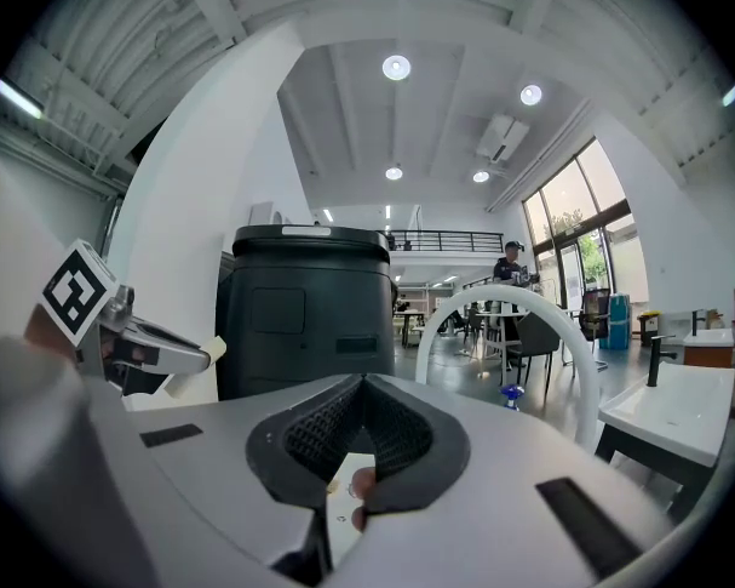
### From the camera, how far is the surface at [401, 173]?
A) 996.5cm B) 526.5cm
B)

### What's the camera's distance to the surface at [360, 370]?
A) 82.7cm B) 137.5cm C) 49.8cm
C)

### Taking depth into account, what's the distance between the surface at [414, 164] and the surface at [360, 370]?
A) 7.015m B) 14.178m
A)

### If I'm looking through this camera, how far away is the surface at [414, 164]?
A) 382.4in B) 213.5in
B)

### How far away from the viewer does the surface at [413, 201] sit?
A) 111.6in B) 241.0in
B)

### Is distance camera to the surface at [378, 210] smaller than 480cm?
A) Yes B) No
B)

